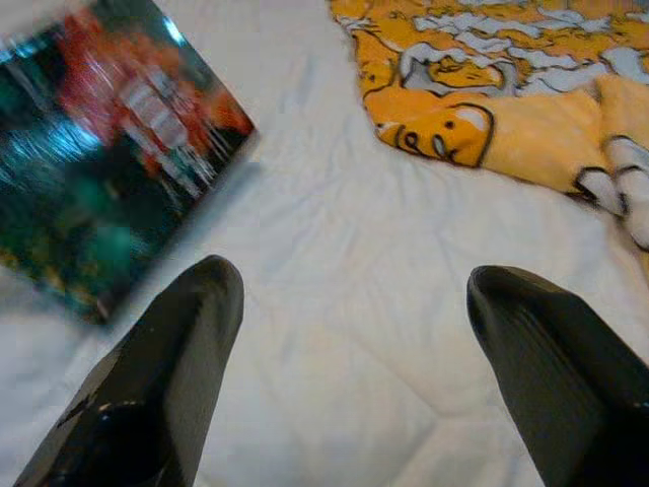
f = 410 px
From the look of it, the surface at <232, 20> is 76.8 cm from the camera.
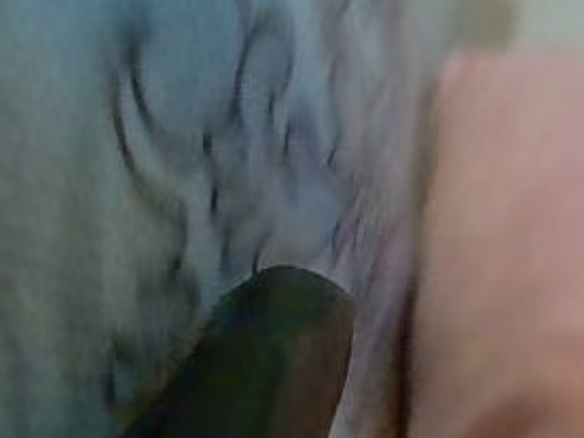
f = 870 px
From the look of it, the surface at <98, 161> is 8.8 cm from the camera.
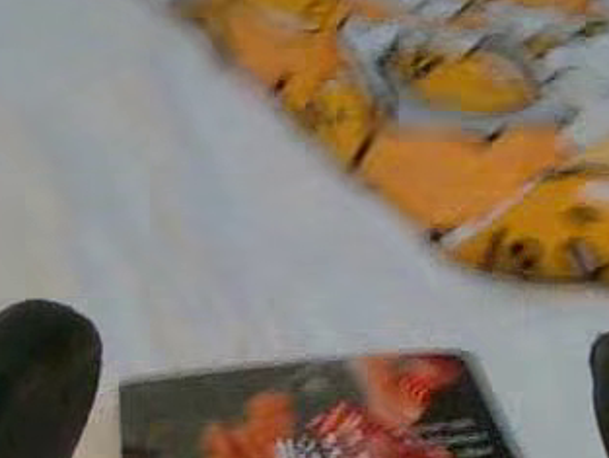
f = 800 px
From the look of it, the surface at <368, 110> is 51.3 cm from the camera.
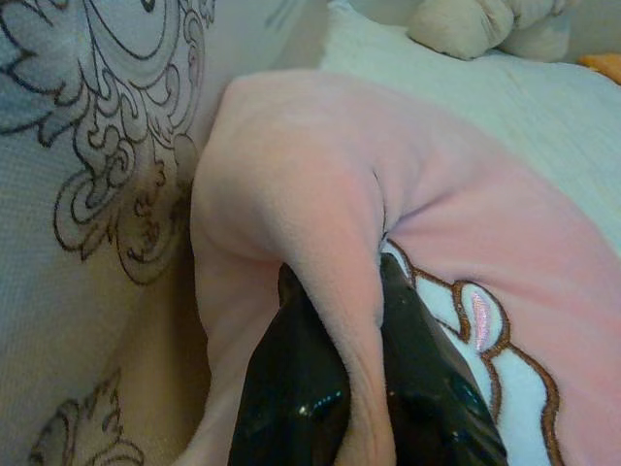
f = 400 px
From the look of it, the surface at <395, 319> is 6.5 cm from the camera.
